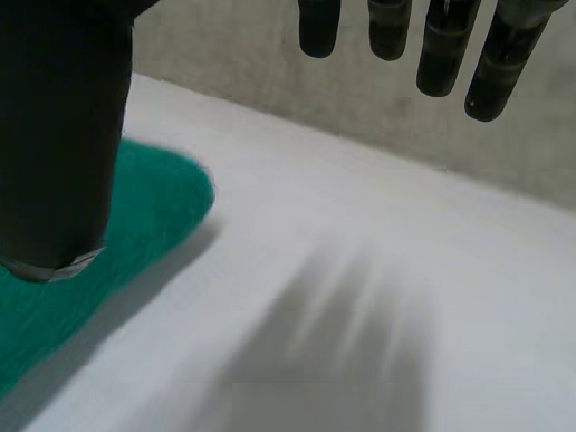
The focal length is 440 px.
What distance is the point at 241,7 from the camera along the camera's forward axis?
0.66 metres

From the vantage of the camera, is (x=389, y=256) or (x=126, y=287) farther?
(x=389, y=256)

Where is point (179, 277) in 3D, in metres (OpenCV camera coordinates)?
(-0.064, 0.036, 0.261)

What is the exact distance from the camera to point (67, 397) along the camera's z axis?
17.5 cm

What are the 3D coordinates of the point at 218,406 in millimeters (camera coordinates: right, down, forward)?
(-30, 81, 187)

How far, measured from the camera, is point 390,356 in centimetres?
23.7

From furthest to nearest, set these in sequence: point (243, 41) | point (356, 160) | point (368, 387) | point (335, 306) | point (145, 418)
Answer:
1. point (243, 41)
2. point (356, 160)
3. point (335, 306)
4. point (368, 387)
5. point (145, 418)

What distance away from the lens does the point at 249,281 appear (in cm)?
27.3

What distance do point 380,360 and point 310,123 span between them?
19.85 inches

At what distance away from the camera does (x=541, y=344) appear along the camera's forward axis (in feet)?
0.91

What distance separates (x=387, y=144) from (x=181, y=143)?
321 millimetres

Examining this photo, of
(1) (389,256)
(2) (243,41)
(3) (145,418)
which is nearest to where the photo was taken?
(3) (145,418)

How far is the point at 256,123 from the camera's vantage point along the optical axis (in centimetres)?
63.4

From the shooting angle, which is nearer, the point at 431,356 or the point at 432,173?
the point at 431,356

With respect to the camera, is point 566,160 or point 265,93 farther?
point 265,93

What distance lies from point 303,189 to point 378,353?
0.22 m

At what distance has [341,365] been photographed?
0.733ft

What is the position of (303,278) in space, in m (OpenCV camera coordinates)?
(0.010, 0.041, 0.289)

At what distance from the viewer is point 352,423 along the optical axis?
0.19 metres

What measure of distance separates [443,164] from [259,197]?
1.170 feet

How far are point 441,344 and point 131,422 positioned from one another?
6.87 inches

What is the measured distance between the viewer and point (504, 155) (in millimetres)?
603

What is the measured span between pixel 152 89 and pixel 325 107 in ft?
0.87
